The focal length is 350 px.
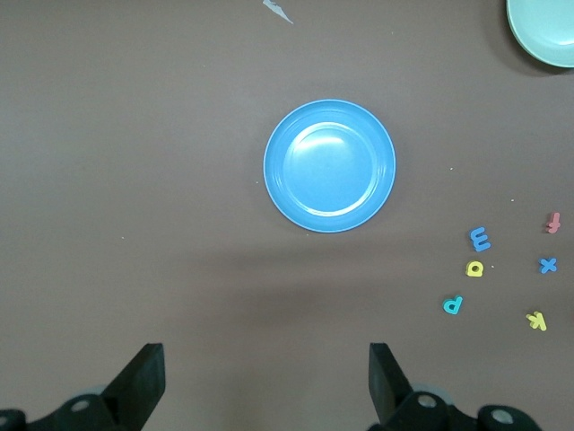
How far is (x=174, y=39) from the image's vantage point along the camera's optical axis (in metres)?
0.521

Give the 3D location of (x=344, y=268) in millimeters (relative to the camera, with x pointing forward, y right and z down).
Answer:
(567, 90, 80)

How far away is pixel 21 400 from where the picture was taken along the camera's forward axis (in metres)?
0.615

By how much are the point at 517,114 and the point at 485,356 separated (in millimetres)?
396

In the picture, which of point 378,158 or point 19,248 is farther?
point 19,248

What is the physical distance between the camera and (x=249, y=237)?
22.15 inches

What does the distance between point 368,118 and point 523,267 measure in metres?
0.351

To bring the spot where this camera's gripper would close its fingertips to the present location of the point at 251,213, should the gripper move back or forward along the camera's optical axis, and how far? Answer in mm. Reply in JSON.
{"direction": "forward", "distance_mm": 393}

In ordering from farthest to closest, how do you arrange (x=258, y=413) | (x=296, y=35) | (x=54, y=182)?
(x=258, y=413) > (x=54, y=182) > (x=296, y=35)

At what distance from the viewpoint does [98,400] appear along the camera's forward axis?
0.107 m

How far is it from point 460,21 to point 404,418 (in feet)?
1.908

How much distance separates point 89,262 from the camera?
0.574 metres

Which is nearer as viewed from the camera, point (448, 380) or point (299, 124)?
point (299, 124)

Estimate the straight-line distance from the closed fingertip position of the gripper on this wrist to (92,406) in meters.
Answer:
0.079

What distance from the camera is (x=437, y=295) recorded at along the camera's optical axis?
570mm

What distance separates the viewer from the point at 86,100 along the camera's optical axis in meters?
0.536

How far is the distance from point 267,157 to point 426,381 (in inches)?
18.18

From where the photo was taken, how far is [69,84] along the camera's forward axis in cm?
53.3

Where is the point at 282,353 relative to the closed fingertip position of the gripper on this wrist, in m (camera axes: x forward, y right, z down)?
(0.426, -0.001, 0.165)

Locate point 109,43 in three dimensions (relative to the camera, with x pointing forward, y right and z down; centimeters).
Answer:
(52.3, -27.3, -26.7)

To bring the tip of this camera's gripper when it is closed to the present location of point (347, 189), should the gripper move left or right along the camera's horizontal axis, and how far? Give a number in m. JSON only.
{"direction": "right", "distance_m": 0.100}

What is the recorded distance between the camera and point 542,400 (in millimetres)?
592

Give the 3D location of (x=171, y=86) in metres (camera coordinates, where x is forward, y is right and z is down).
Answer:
(0.530, -0.181, -0.204)

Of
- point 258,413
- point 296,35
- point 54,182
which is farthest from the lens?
point 258,413

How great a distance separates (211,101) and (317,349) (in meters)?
0.439

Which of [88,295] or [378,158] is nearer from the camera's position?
[378,158]

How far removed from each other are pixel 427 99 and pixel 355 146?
0.130 meters
